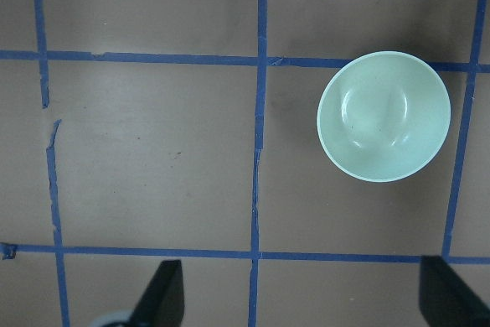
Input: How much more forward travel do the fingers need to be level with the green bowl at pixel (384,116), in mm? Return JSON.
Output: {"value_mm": 293}
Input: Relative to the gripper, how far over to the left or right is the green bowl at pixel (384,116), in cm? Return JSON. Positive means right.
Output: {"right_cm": 11.8}
